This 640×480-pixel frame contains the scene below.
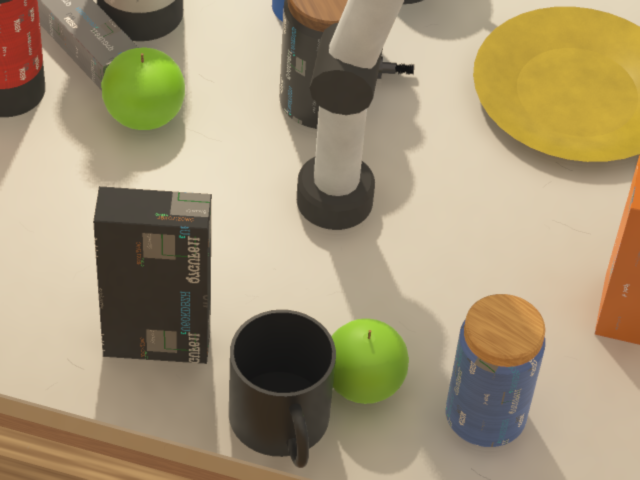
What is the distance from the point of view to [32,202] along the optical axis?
1.697 m

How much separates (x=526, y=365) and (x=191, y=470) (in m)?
1.062

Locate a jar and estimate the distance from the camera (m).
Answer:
[495, 370], 1.463 m

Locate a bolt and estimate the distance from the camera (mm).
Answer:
(394,68), 1809 mm

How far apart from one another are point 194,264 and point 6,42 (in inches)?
13.45

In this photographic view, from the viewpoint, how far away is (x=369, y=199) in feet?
5.520

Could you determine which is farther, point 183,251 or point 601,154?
point 601,154

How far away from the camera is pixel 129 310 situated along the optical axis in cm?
153.7

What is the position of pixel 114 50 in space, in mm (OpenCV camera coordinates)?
(-200, -184, 1773)

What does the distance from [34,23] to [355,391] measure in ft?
1.544

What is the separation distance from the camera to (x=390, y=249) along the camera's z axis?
1.684 m

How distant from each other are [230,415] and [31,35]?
421 mm

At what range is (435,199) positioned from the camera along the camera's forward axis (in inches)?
67.91

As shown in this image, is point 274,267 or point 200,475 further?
point 200,475

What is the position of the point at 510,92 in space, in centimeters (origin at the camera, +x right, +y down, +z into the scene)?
(18.9, -14.6, 180.8)

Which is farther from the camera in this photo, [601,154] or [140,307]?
[601,154]

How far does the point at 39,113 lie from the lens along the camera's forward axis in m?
1.767

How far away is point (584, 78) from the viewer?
72.03 inches

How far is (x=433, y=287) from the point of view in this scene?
165.9 cm
